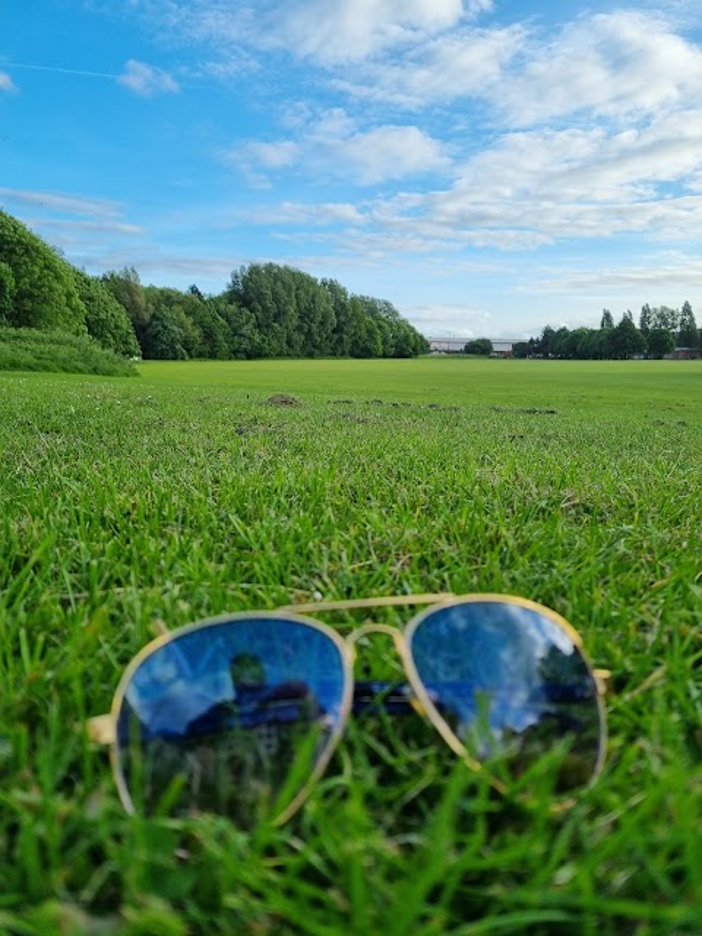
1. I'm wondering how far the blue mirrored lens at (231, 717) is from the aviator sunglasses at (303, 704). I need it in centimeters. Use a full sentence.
As the crow flies, the aviator sunglasses at (303, 704) to the blue mirrored lens at (231, 717) is 1.9 centimetres.
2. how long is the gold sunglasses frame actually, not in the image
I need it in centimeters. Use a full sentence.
The span of the gold sunglasses frame along its longest direction is 14.0 centimetres.
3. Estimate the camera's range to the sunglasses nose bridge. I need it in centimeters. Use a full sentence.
In camera coordinates, the sunglasses nose bridge has a depth of 23.7 centimetres.
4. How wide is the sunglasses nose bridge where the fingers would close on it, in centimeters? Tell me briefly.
The sunglasses nose bridge is roughly 1.6 centimetres across.
